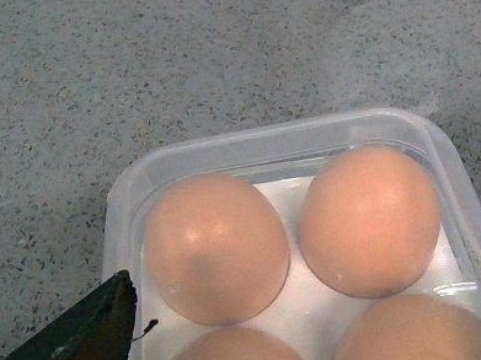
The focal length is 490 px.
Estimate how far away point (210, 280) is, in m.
0.119
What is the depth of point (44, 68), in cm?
24.6
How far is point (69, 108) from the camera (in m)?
0.230
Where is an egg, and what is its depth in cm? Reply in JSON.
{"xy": [370, 210], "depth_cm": 13.0}
